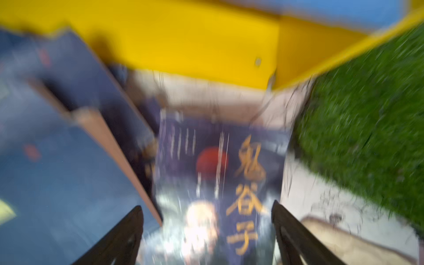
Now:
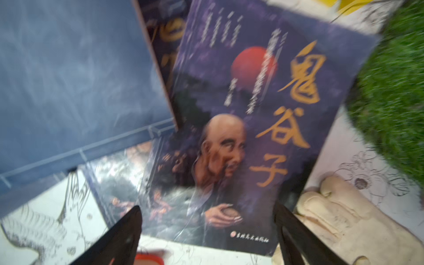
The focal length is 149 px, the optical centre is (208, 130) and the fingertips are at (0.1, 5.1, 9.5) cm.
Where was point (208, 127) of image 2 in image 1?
[187, 216]
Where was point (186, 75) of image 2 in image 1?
[164, 182]
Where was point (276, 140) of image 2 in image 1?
[242, 212]
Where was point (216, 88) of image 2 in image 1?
[187, 185]
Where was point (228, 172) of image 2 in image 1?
[209, 248]
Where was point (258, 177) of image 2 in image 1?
[235, 245]
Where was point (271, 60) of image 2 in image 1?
[223, 155]
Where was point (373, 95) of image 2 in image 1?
[318, 145]
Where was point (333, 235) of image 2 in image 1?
out of view
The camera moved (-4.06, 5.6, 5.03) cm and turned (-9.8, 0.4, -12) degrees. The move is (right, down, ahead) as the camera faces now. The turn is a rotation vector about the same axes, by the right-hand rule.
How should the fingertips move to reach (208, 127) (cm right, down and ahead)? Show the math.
In image 1: (187, 216)
Lens distortion: small, but non-square pixels can throw off triangulation
Depth ≈ 13.1 cm
Right of the camera = (x - centre x) × depth / focal length = (208 - 208) × 13.1 / 149 = 0.0 cm
Down from the camera = (y - centre y) × depth / focal length = (127 - 130) × 13.1 / 149 = -0.3 cm
Offset = (right, down, depth) - fingertips = (0.0, -0.3, 13.1) - (0.1, 5.1, 9.5) = (-0.1, -5.4, 3.6) cm
Between the fingers? no
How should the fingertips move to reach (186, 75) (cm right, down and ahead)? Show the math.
In image 1: (164, 182)
Lens distortion: small, but non-square pixels can throw off triangulation
Depth ≈ 12.3 cm
Right of the camera ≈ -1.8 cm
Down from the camera ≈ -4.2 cm
Offset = (right, down, depth) - fingertips = (-1.8, -4.2, 12.3) - (0.1, 5.1, 9.5) = (-1.9, -9.3, 2.8) cm
Between the fingers? no
